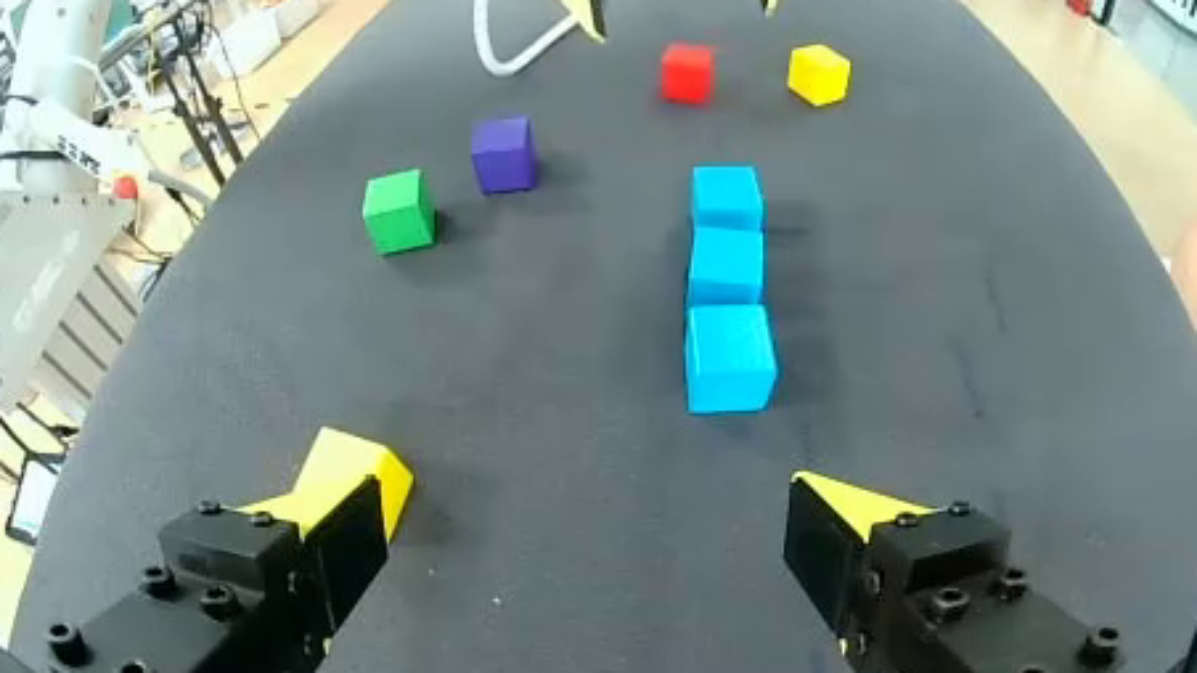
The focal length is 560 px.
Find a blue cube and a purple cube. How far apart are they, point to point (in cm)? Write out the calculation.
Blue cube: pixel (726, 351), depth ≈ 19.6 cm
Purple cube: pixel (501, 144), depth ≈ 28.9 cm
Offset across the image ≈ 13.9 cm
Depth offset = 28.9 − 19.6 = 9.3 cm
Total distance = √(offset across the image² + depth offset²) = √(13.9² + 9.3²) = 16.7 cm
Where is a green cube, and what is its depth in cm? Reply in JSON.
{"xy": [395, 200], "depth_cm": 26.6}
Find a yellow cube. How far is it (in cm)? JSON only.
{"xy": [819, 72], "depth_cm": 33.6}
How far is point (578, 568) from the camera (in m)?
0.176
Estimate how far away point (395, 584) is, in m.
0.172
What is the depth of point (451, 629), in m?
0.161
